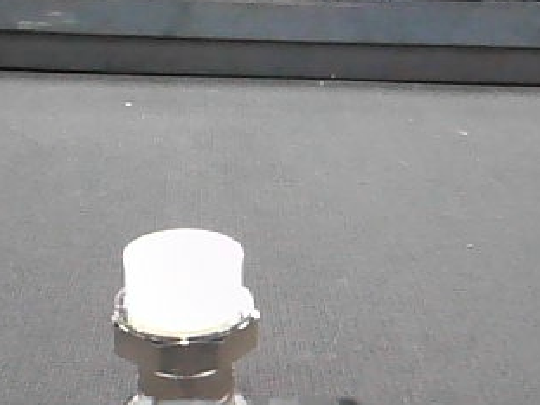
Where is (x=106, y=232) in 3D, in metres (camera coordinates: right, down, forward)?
(-0.102, 0.019, 0.529)

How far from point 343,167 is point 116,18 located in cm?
34.9

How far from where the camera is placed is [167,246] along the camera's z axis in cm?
29.1

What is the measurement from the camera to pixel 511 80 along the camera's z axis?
38.22 inches

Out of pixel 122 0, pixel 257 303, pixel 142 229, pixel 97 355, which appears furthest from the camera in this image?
pixel 122 0

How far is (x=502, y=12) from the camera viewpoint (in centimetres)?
95.5

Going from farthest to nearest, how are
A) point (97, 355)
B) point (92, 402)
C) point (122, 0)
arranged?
point (122, 0), point (97, 355), point (92, 402)

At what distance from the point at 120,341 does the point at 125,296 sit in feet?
0.051

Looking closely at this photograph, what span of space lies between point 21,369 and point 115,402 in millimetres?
51

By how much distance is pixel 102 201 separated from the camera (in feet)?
1.893

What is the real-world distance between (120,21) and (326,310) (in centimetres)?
53.4

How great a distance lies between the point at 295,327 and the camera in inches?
16.94

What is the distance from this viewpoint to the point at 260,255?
0.509 metres

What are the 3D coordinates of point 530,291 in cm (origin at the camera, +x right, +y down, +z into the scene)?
(14.5, 5.0, 48.4)

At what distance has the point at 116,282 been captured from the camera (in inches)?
18.36

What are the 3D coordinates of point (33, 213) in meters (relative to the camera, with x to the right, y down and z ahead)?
(-0.153, 0.007, 0.550)

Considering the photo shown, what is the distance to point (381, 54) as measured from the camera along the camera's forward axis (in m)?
0.952

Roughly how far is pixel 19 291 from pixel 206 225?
135 millimetres

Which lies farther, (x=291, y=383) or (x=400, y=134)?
(x=400, y=134)

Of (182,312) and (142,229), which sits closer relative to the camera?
(182,312)

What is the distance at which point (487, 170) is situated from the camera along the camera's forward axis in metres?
0.678

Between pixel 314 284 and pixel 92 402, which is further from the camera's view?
pixel 314 284

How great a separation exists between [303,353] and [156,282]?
0.479 feet
